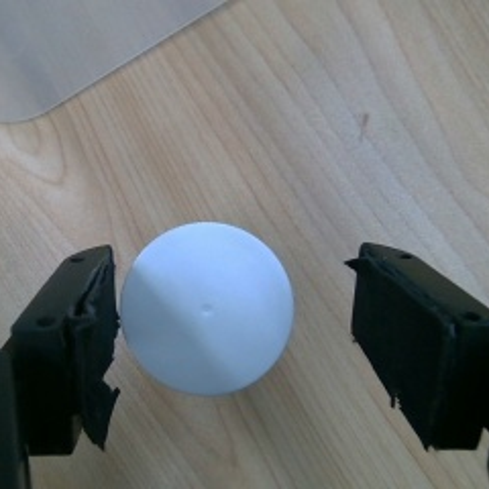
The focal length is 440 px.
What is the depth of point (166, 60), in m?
0.153
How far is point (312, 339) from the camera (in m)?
0.153
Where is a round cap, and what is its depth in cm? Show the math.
Pixel: (206, 292)
Opposite edges: (206, 223), (206, 394)
Apparent span = 394 - 223 = 171 px
True span ≈ 3.9 cm
Depth = focal length · true span / apparent span = 440 · 3.9 / 171 = 10.0 cm
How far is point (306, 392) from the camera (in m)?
0.153
